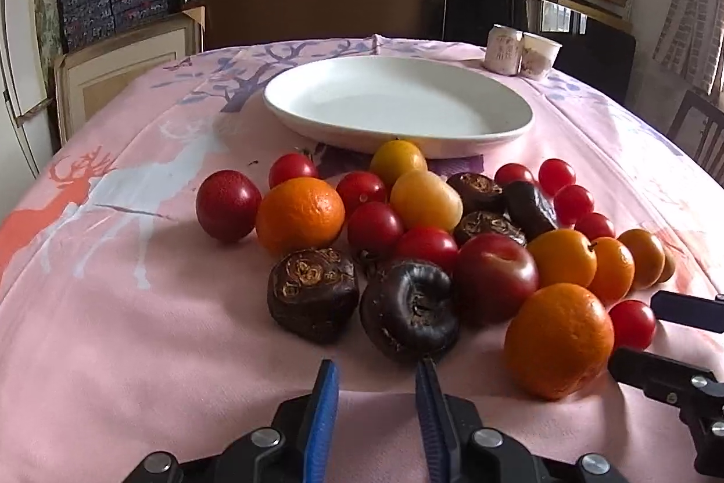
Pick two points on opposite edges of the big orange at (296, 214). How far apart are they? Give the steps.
Physical size ≈ 4.4 cm
Endpoints: (256, 222), (343, 206)
Size in pixels = √((343 - 256)² + (222 - 206)²) = 88 px
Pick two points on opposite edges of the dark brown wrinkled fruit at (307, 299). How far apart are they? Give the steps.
Physical size ≈ 4.0 cm
Endpoints: (290, 331), (335, 250)
Size in pixels = √((335 - 290)² + (331 - 250)²) = 93 px
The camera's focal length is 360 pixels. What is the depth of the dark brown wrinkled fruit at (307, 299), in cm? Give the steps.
Distance = focal length × physical size / size in pixels = 360 × 4.0 / 93 = 15.5 cm
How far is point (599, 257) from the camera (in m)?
0.162
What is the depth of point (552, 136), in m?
0.343
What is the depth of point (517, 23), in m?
1.015
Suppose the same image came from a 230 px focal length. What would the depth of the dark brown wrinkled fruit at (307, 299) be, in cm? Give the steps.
Distance = focal length × physical size / size in pixels = 230 × 4.0 / 93 = 9.9 cm
